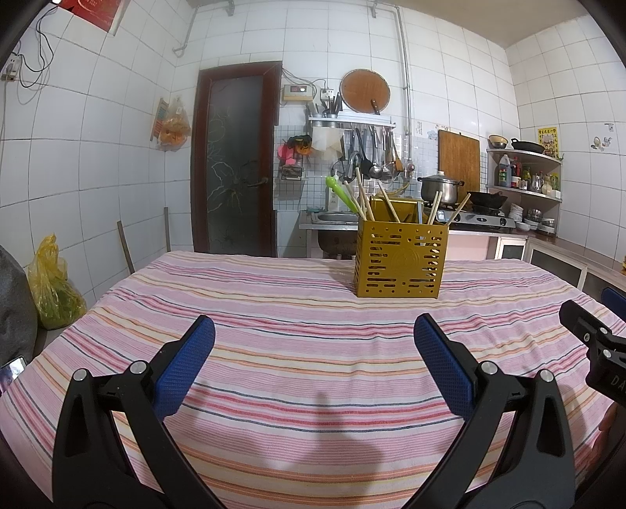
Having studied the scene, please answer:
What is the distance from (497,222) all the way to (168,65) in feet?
8.588

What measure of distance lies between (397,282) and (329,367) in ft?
0.700

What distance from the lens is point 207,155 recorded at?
155.2 centimetres

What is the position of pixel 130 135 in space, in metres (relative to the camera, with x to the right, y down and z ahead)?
(-1.129, -0.705, 1.049)

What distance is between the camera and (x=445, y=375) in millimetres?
69

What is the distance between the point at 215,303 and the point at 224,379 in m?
0.163

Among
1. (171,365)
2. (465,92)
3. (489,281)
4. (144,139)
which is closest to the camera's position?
(171,365)

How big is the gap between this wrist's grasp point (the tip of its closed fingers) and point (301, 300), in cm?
25.0

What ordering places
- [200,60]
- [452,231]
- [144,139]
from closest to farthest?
[452,231], [144,139], [200,60]

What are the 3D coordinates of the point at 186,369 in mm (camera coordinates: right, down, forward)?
(-48, 45, 74)

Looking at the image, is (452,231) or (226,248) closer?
(452,231)

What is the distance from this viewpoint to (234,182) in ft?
5.304

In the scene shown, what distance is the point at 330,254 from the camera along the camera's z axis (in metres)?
1.301

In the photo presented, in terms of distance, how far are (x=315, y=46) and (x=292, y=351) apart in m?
1.962

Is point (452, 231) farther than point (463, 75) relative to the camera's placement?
No

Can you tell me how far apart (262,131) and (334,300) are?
1.497 meters

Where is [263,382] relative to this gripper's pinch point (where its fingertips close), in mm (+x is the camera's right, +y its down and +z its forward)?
(-47, 92, 73)

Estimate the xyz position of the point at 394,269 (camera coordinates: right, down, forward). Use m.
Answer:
(0.135, 0.032, 0.383)

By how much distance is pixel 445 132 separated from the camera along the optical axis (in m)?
1.516

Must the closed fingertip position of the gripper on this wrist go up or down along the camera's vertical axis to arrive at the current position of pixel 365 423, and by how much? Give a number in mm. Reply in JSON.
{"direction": "down", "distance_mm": 108}

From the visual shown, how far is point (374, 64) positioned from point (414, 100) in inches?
16.27

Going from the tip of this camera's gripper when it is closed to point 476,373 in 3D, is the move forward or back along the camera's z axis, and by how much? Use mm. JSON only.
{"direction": "back", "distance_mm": 73}

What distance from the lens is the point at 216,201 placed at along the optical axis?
5.409 ft

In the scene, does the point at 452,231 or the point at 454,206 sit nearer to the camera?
the point at 452,231

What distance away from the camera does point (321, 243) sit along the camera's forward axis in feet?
4.175

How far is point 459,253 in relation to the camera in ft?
4.024

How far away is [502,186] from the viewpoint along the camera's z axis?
1491 millimetres
